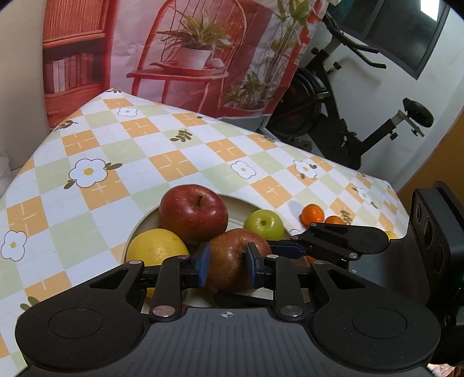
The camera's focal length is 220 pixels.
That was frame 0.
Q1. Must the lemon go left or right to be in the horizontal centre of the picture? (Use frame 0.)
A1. Right

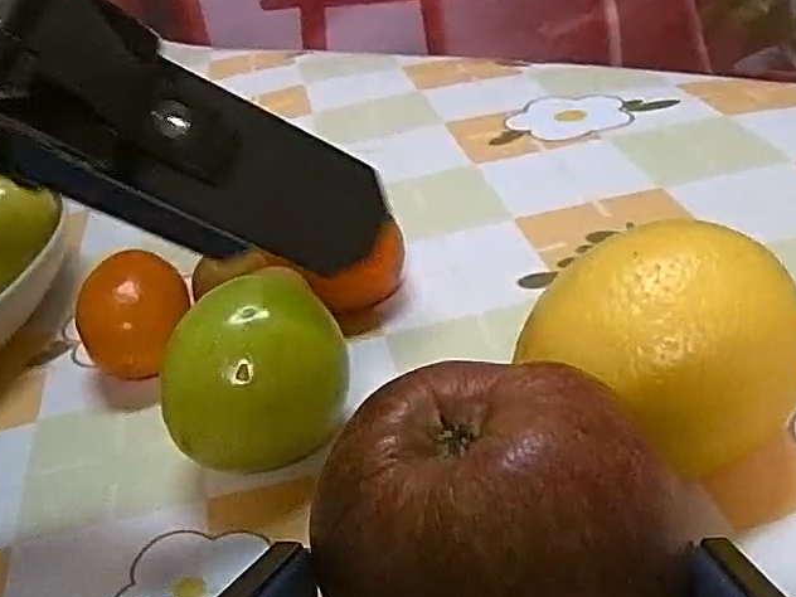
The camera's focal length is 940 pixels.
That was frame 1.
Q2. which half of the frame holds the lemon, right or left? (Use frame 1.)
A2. Right

